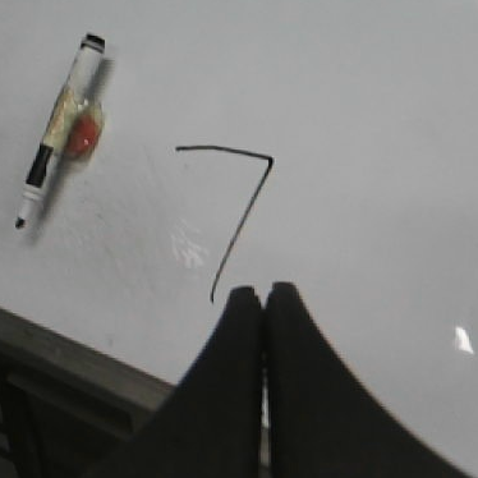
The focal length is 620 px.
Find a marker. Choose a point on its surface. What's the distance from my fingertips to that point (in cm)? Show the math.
Where the fingertips would meet: pixel (266, 333), depth ≈ 11.7 cm
Marker: pixel (72, 100), depth ≈ 40.9 cm
Ahead = object depth - fingertip depth = 40.9 - 11.7 = 29.2 cm
Right of the fingertips ≈ -12.5 cm
Down from the fingertips ≈ -7.3 cm
Total distance = √(ahead² + right² + down²) = √(29.2² + (-12.5)² + (-7.3)²) = 32.6 cm
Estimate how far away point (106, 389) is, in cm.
37.4
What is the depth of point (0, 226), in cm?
44.4
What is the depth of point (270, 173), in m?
0.37
